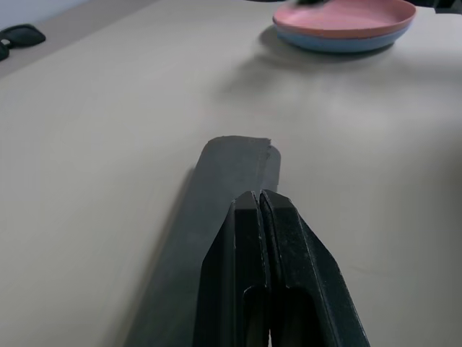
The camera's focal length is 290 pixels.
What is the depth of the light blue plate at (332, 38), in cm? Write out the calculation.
True size ≈ 14.5 cm
Edges: (281, 38), (396, 39)
Apparent size = √((396 − 281)² + (39 − 38)²) = 115 px
Depth = focal length × true size ÷ apparent size = 290 × 14.5 ÷ 115 = 36.6 cm
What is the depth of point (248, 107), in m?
0.290
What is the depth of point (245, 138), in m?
0.202
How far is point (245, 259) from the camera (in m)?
0.062
